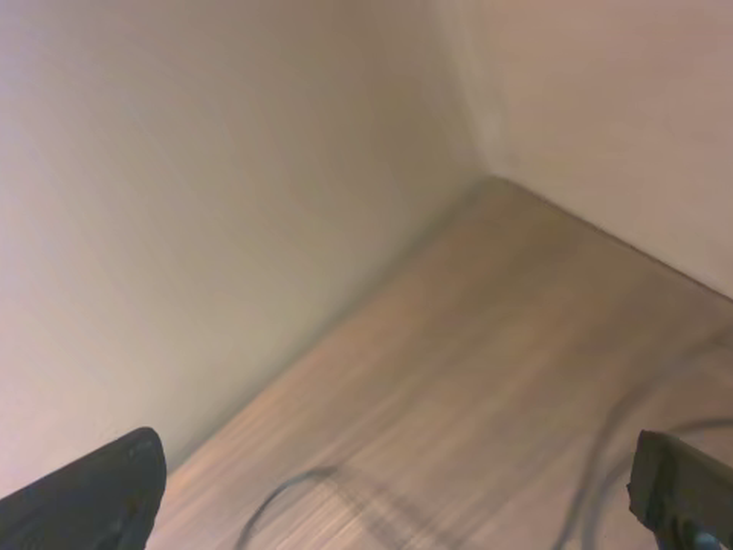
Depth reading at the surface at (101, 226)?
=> It's about 38.9 centimetres away.
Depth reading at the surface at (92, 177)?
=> It's about 36.8 centimetres away.
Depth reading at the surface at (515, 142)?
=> It's about 48.3 centimetres away.
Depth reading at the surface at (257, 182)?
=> It's about 44.0 centimetres away.
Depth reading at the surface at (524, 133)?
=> It's about 45.7 centimetres away.
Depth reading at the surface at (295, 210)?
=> It's about 47.3 centimetres away.
